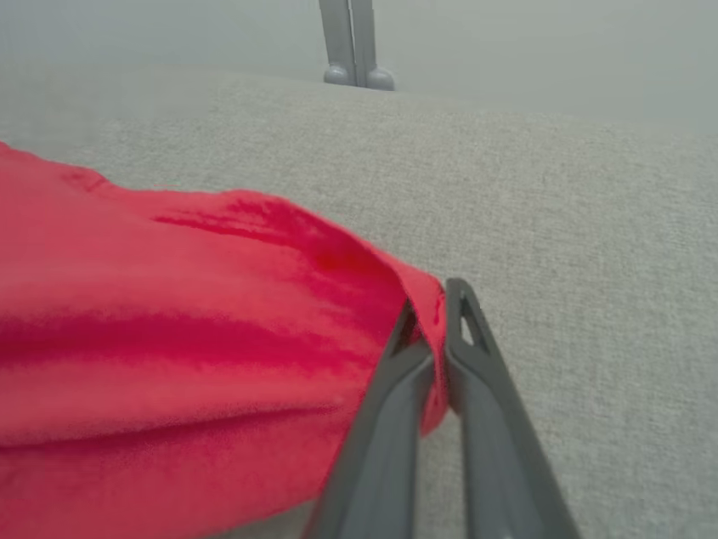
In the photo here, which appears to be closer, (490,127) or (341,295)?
(341,295)

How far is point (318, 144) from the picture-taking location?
0.25 metres

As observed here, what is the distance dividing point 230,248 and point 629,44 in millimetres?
559

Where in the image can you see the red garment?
[137,320]

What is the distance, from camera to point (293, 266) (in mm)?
170

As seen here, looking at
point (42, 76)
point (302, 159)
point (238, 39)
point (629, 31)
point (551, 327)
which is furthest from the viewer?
point (238, 39)

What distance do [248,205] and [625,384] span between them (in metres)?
0.16

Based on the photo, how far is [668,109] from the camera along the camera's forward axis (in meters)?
0.51

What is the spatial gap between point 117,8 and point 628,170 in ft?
2.50

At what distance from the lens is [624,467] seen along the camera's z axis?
0.12 m

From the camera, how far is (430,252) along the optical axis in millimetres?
185

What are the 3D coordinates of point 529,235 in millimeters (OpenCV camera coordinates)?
(81, -16, 189)

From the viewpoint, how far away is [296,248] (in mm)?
174

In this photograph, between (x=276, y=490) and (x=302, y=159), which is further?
(x=302, y=159)

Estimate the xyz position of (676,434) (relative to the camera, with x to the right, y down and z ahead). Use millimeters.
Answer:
(105, 55, 125)

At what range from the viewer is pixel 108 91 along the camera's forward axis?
0.32 metres

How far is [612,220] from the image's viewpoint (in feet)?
0.63

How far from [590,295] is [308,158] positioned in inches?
6.45
